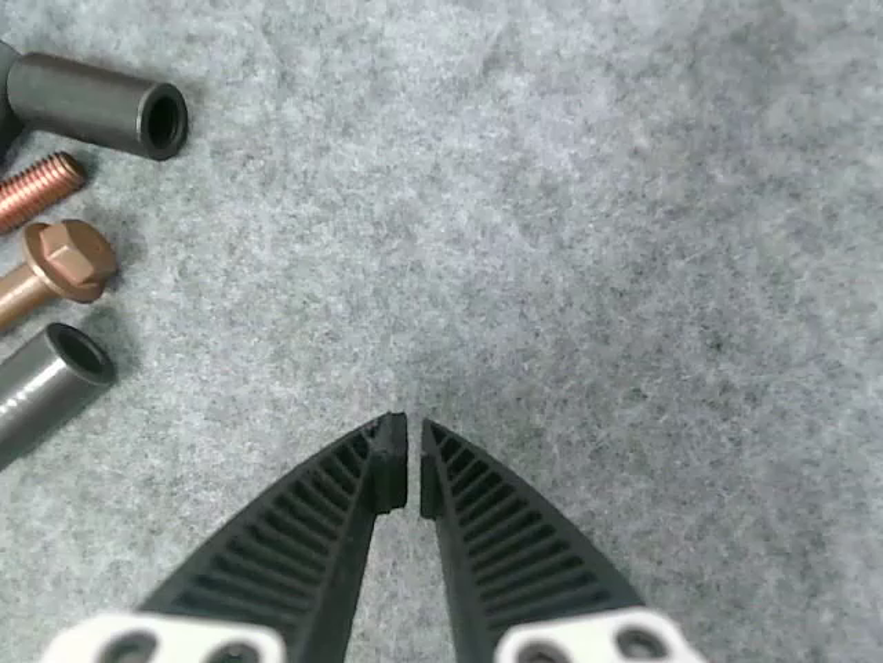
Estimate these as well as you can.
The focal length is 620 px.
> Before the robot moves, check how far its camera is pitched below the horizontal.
82 deg
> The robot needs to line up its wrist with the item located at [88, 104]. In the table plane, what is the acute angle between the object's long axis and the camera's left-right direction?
15 deg
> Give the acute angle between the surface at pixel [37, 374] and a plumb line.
88 deg
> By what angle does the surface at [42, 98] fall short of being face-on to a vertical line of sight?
23 deg
